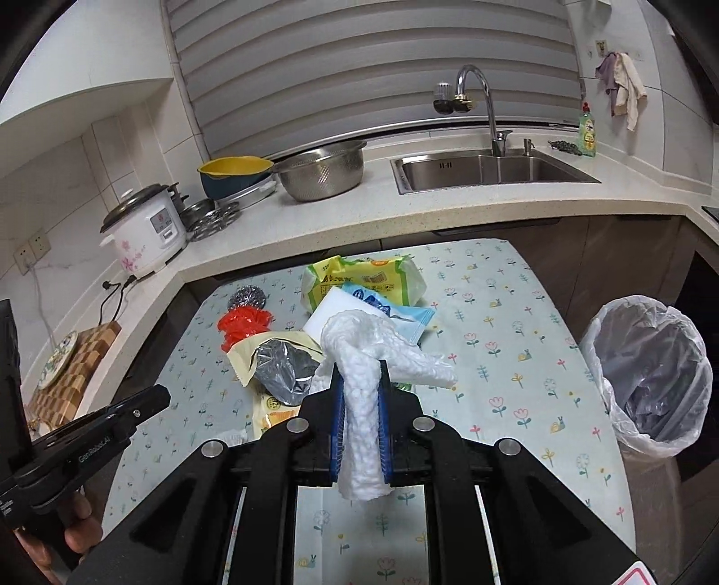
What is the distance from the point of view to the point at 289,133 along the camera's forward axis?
925 millimetres

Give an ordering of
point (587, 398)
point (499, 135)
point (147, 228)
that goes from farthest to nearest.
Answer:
point (499, 135)
point (147, 228)
point (587, 398)

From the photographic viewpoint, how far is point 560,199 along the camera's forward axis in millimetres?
444

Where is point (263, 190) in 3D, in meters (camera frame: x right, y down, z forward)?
(-0.336, -0.381, 0.857)

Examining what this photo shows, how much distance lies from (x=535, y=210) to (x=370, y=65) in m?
0.796

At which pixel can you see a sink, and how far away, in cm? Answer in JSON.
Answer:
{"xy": [490, 169], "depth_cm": 83.8}

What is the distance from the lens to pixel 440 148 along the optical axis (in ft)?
2.934

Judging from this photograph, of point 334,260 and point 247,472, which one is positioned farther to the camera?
point 334,260

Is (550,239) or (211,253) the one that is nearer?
(550,239)

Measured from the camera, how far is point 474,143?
2.853 ft

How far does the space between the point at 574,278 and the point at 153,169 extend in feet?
5.349

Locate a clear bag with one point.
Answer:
[647, 374]

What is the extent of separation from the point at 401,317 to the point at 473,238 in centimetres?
29.7

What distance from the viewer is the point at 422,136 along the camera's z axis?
895mm

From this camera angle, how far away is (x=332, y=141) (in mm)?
942

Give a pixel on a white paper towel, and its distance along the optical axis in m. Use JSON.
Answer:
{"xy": [360, 405], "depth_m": 0.094}

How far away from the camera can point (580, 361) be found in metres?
0.253

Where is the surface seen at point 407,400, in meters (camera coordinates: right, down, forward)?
(0.016, 0.034, 0.092)

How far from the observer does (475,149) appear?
873 millimetres

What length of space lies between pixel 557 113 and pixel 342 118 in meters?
0.931

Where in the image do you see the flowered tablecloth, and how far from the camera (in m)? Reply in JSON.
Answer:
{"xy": [494, 324], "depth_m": 0.336}
